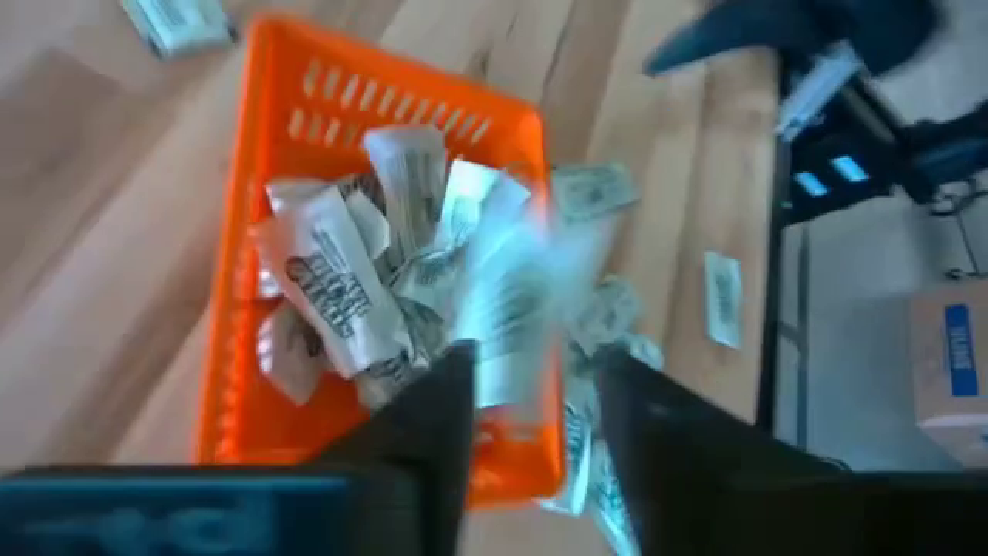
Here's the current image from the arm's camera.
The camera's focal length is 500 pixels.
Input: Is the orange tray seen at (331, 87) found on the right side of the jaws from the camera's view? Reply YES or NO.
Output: NO
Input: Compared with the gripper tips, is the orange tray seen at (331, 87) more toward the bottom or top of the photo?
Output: top
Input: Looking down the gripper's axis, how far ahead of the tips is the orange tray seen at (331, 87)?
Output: 10.0 centimeters
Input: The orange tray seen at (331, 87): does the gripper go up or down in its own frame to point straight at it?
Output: up
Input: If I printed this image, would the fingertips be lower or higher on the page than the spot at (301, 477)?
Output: higher
